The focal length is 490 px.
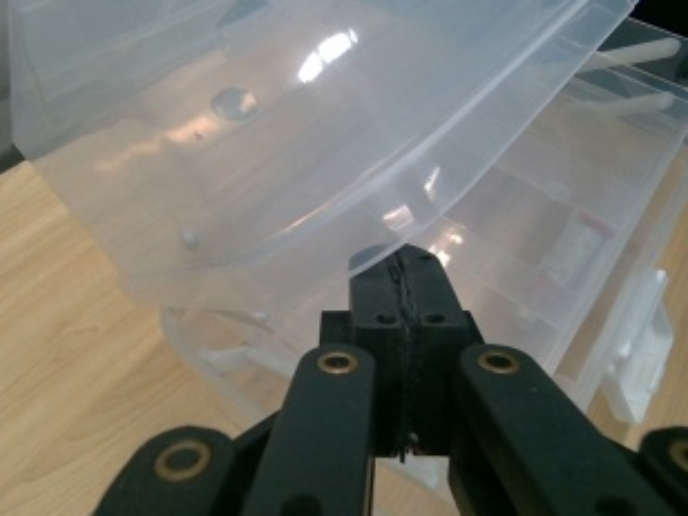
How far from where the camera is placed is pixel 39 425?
0.293m

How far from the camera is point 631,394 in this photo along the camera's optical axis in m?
0.252

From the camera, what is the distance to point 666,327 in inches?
10.94

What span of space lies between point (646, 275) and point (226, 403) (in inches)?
9.92

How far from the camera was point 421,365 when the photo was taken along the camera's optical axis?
8.1 cm

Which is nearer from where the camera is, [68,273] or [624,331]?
[624,331]

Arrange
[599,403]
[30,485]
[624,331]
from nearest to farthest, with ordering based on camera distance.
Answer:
1. [624,331]
2. [30,485]
3. [599,403]

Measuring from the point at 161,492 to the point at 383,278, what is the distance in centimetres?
6.1

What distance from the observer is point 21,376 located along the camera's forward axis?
310mm

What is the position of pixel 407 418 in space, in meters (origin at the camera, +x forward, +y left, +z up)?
(0.084, -0.011, -0.028)

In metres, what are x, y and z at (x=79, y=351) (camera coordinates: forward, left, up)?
(0.322, 0.177, -0.063)

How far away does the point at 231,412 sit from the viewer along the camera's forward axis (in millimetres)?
302

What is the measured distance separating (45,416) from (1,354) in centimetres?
6.0

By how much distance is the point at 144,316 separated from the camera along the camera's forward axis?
1.114ft

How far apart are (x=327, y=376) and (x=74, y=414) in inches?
11.46

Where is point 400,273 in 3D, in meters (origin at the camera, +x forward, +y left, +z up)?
(0.107, -0.012, -0.003)

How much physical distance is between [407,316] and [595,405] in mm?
285

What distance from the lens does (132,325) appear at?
0.335m

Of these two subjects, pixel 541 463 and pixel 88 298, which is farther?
pixel 88 298

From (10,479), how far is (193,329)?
0.429ft

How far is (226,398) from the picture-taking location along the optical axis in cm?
30.5

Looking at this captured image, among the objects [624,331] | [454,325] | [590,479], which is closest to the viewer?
[590,479]

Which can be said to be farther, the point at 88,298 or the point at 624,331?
the point at 88,298
